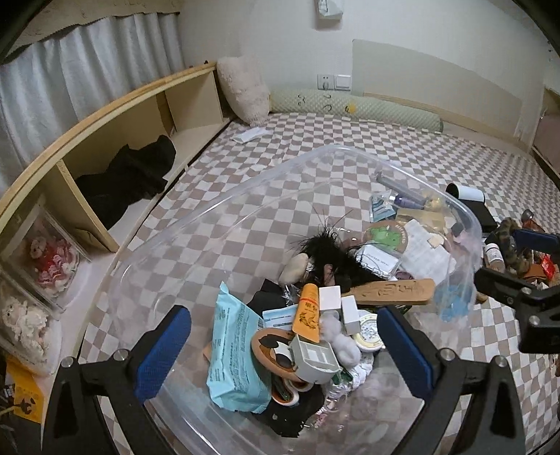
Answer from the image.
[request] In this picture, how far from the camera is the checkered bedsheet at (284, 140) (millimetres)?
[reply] The checkered bedsheet at (284, 140) sits about 758 millimetres away.
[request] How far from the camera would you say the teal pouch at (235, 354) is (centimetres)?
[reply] Approximately 19.7 centimetres.
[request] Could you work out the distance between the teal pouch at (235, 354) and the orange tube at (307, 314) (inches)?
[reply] Close to 4.0 inches.
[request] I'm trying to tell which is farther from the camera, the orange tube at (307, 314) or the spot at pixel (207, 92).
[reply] It would be the spot at pixel (207, 92).
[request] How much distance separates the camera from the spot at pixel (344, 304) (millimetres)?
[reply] Roughly 272 millimetres.
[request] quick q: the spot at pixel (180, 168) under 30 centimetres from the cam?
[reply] No
